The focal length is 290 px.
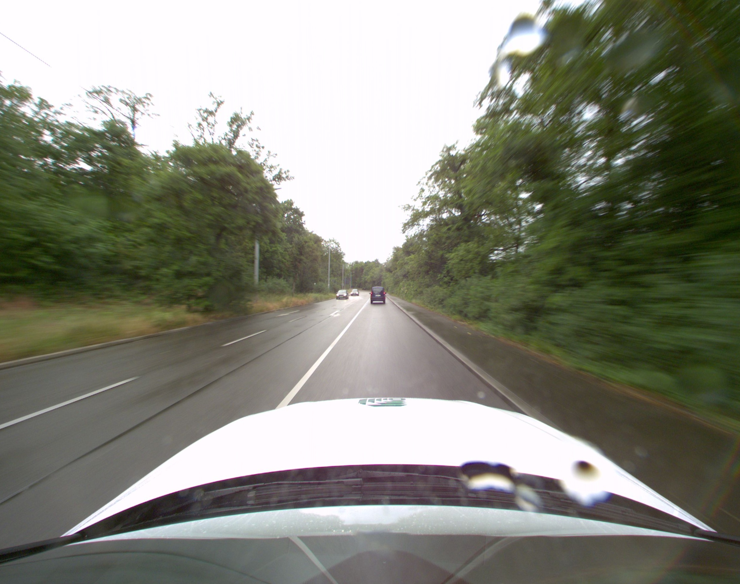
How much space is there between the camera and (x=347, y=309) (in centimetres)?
2280

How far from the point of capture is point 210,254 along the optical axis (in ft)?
44.4

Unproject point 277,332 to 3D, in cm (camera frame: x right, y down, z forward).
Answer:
(-332, 144, 1056)

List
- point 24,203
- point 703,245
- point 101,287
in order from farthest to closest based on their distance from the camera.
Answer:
point 101,287 → point 24,203 → point 703,245

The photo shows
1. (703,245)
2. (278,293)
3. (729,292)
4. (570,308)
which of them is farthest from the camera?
(278,293)

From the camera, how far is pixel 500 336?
8.41 metres

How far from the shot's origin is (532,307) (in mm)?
8202

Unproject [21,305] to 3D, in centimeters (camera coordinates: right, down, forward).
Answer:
(-1409, 54, 1217)

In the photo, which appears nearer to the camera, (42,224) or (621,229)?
(621,229)

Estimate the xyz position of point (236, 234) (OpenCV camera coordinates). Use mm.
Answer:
(-6717, -2873, 14815)

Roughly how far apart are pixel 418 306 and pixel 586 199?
57.5 feet

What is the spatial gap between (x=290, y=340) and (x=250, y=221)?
738cm

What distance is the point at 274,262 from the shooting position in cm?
3827

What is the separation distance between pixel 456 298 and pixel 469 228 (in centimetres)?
640

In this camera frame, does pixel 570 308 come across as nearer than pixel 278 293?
Yes

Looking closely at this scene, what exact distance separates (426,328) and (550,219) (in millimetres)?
5296

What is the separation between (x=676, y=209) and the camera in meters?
5.26

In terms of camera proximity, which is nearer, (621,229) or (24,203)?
(621,229)

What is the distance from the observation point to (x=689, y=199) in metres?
5.88

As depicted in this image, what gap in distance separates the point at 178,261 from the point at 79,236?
5.41m

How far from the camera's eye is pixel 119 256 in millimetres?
17030

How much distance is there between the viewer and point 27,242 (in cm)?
1236

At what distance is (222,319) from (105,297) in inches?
296
